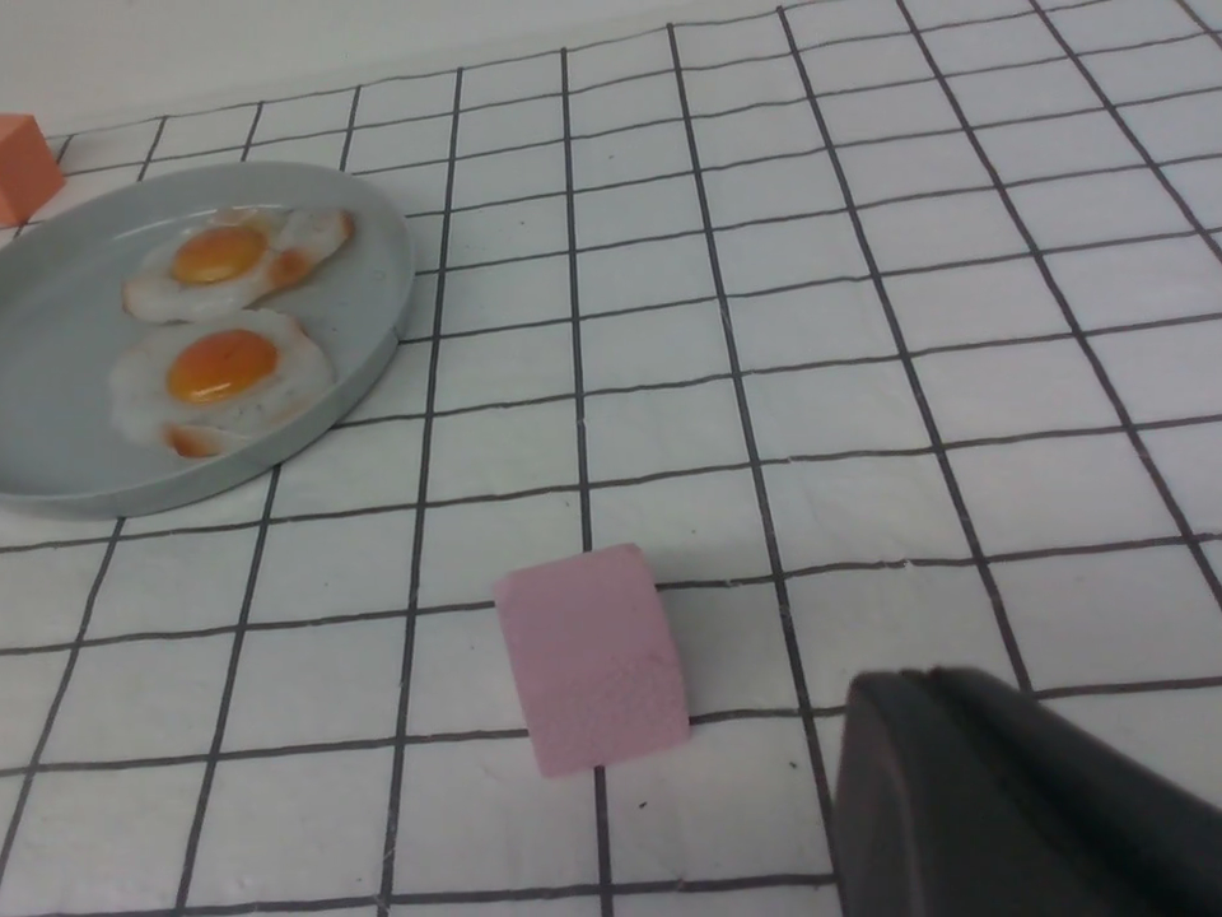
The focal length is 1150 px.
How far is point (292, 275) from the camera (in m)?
0.425
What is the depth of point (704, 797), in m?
0.257
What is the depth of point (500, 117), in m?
0.499
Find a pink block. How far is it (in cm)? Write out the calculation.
Pixel: (593, 657)
Opposite edges: (568, 558), (620, 762)
Span in the image = sqrt((620 - 568)^2 + (762 - 558)^2) = 211 px
True span ≈ 4.8 cm
Distance = focal length * true span / span in the image = 1150 * 4.8 / 211 = 26.2 cm
